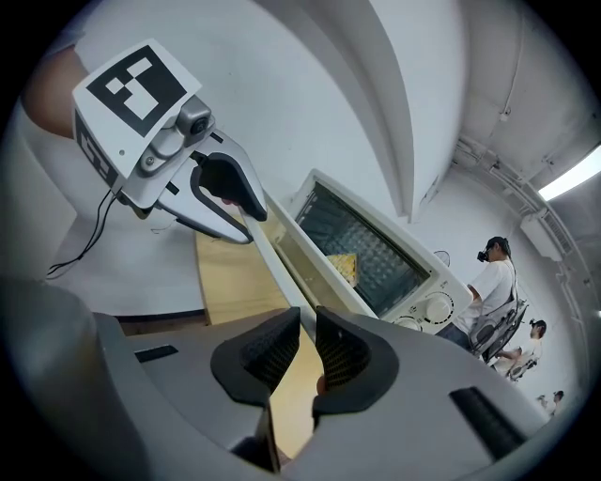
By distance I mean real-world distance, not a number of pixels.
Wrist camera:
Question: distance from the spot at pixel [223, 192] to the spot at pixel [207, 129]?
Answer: 8.4 centimeters

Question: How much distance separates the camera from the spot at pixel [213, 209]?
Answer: 11.5 centimeters

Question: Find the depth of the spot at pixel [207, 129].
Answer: 9.2 centimeters

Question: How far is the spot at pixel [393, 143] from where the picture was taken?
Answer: 68.7 centimeters

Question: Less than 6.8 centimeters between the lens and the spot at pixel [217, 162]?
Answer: nope

